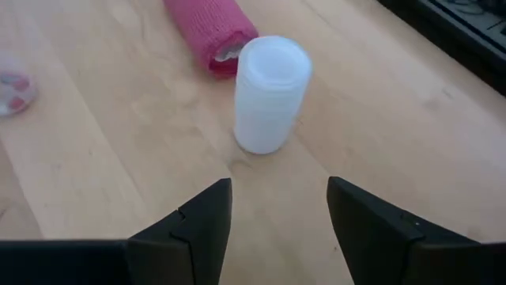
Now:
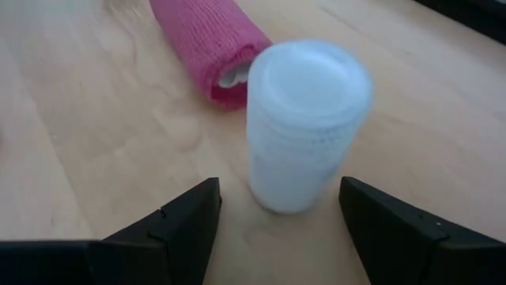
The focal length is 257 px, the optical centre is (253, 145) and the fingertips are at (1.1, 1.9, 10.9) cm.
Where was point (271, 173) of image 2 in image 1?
[250, 125]
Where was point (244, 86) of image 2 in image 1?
[235, 63]
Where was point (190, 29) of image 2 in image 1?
[195, 14]
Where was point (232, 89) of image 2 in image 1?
[224, 62]
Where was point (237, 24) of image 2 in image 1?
[232, 14]
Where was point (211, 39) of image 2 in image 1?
[211, 24]
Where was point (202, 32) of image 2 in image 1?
[204, 18]
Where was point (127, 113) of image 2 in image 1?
[141, 77]
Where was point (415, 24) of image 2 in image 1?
[373, 21]
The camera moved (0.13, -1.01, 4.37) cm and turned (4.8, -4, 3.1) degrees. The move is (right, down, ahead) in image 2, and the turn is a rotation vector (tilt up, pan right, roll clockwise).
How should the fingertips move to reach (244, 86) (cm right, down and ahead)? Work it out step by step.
In image 1: (235, 63)
Lens distortion: small
Corrected for the turn = (235, 63) rotated by (-4.8, 4, -3.1) degrees = (249, 87)
Disparity in x = 249 - 244 = 5 px, too small to triangulate
Depth ≈ 12.8 cm
Right of the camera = (x - centre x) · depth / focal length = (244 - 253) · 12.8 / 257 = -0.4 cm
Down from the camera = (y - centre y) · depth / focal length = (86 - 145) · 12.8 / 257 = -2.9 cm
Offset = (right, down, depth) - fingertips = (-0.4, -2.9, 12.8) - (1.1, 1.9, 10.9) = (-1.5, -4.8, 1.9) cm
Between the fingers? no
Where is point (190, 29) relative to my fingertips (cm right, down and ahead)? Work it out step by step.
In image 1: (195, 14)
Lens distortion: small
Corrected for the turn = (195, 14) rotated by (-4.8, 4, -3.1) degrees = (209, 44)
Disparity in x = 209 - 190 = 19 px
Pixels from centre = 209 - 253 = -44 px
Depth = (focal length · move right - pixels from centre · move ahead) / disparity = (257 · 0.13 - (-44) · 4.37) / 19 = (33.41 - (-192.28)) / 19 = 225.69 / 19 = 11.9 cm
Right of the camera = (x - centre x) · depth / focal length = (190 - 253) · 11.9 / 257 = -2.9 cm
Down from the camera = (y - centre y) · depth / focal length = (29 - 145) · 11.9 / 257 = -5.4 cm
Offset = (right, down, depth) - fingertips = (-2.9, -5.4, 11.9) - (1.1, 1.9, 10.9) = (-4.0, -7.3, 1.0) cm
Between the fingers? no
